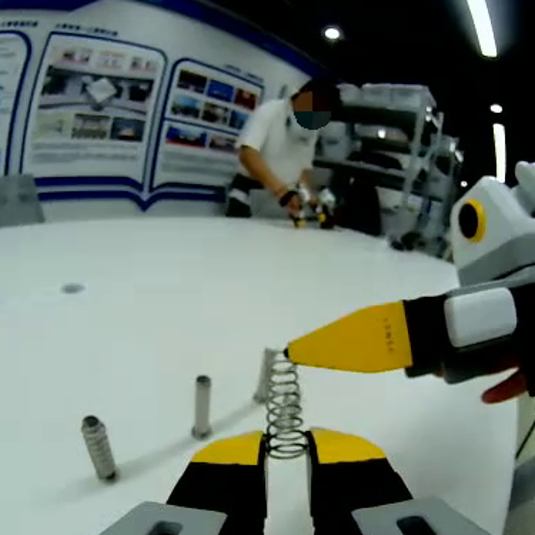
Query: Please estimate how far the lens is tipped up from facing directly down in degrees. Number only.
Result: 74
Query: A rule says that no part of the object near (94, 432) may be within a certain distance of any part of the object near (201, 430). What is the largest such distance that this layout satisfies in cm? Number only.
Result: 7.1
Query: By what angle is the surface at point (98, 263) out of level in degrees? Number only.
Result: 0
